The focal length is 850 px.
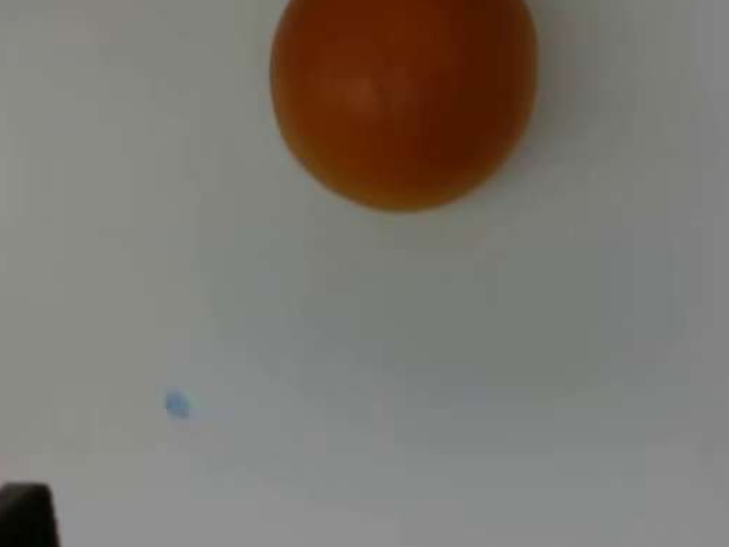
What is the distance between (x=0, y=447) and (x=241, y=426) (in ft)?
0.24

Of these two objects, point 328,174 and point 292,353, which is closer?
point 328,174

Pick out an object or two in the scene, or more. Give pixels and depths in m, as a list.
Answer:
- orange (403, 81): 0.196 m

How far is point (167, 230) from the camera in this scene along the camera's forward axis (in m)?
0.25

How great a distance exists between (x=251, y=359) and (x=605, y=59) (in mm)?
133

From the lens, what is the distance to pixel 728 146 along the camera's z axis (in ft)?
0.79

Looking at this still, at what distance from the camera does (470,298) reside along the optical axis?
24.8cm

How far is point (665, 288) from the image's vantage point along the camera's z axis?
244mm

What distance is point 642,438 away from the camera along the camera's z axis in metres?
0.25

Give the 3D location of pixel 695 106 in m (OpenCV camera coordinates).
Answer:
(0.092, -0.046, 0.242)

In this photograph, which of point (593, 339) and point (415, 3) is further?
point (593, 339)

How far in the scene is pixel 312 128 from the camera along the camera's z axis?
0.671 feet

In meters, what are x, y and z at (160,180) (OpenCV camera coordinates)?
(-0.060, -0.027, 0.254)

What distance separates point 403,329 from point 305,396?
0.116 ft

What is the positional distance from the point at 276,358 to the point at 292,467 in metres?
0.03

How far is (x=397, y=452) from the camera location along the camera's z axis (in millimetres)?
251

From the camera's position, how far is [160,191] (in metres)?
0.25
